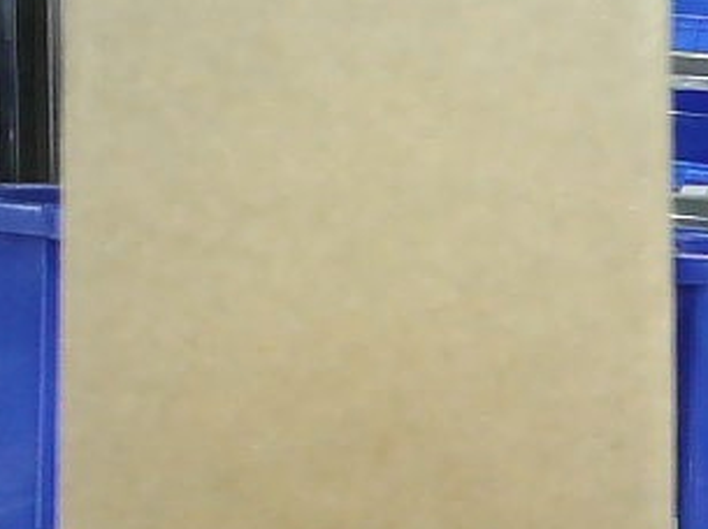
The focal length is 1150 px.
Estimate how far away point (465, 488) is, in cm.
8.5
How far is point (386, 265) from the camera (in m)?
0.085
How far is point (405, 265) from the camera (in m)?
0.085
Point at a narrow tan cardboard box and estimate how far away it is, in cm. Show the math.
Location: (365, 409)
Edge pixels: (63, 408), (672, 408)
Size in pixels = 672 − 63 = 609 px
True size ≈ 4.5 cm
Distance from the camera = focal length × true size ÷ size in pixels = 1150 × 4.5 ÷ 609 = 8.5 cm
